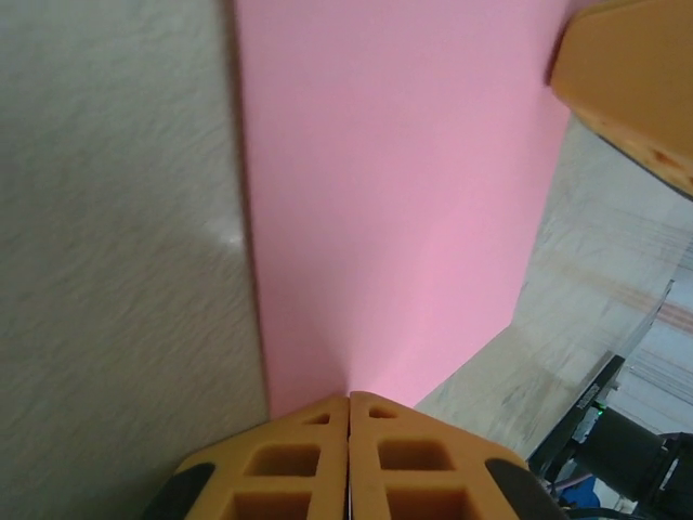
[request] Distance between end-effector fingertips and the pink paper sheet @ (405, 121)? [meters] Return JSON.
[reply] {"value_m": 0.062}
